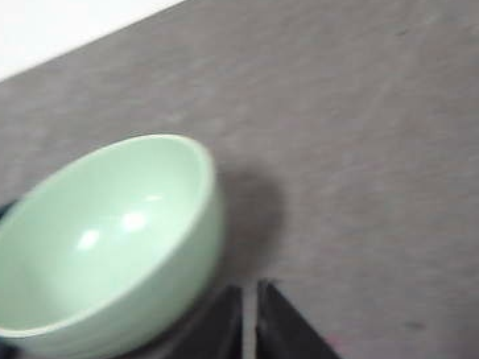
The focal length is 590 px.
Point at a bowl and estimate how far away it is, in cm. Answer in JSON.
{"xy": [108, 250], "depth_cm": 36.9}
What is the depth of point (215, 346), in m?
0.095
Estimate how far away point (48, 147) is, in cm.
53.8
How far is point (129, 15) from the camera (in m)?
0.719
